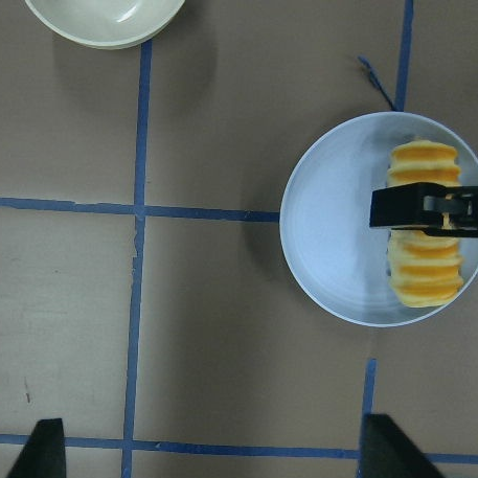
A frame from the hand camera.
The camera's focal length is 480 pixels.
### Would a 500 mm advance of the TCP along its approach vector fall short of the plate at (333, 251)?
no

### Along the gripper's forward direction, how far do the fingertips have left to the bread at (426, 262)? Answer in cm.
About 28.5 cm.

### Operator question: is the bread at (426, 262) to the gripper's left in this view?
no

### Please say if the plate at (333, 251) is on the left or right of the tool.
From what I can see, right.

